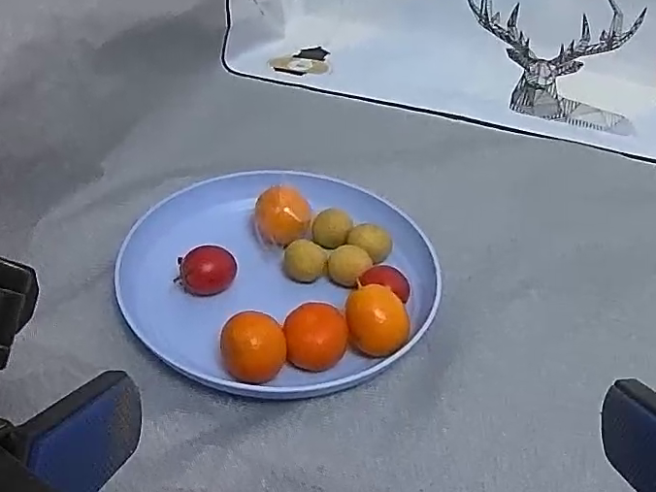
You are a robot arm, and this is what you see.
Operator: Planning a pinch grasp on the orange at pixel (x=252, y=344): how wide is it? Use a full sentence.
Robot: The estimated width of the orange at pixel (x=252, y=344) is 3.5 centimetres.
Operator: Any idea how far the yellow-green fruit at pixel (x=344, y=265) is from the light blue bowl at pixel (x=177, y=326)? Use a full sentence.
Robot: The 3D distance between the yellow-green fruit at pixel (x=344, y=265) and the light blue bowl at pixel (x=177, y=326) comes to 10.8 centimetres.
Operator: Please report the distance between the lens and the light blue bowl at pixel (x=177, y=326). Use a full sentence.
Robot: The image puts the light blue bowl at pixel (x=177, y=326) at a depth of 40.8 centimetres.
